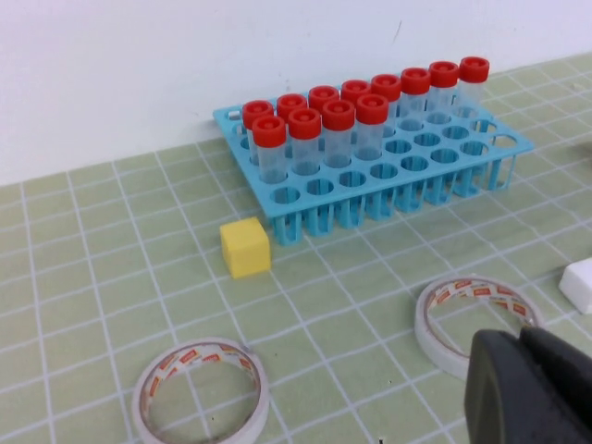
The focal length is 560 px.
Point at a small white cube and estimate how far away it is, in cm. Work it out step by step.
Location: (576, 281)
Edges: (575, 263), (575, 306)
Span in the image = 306 − 263 = 43 px
True span ≈ 3.7 cm
Distance from the camera = focal length × true span / span in the image = 560 × 3.7 / 43 = 48.2 cm
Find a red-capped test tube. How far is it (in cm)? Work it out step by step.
Location: (305, 127)
Edges: (304, 108), (304, 175)
Span in the image = 175 − 108 = 67 px
True span ≈ 6.6 cm
Distance from the camera = focal length × true span / span in the image = 560 × 6.6 / 67 = 55.2 cm
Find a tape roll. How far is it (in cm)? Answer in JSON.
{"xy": [208, 351], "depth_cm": 44.6}
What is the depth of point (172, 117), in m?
0.697
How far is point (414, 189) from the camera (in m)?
0.597
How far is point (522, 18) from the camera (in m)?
0.795
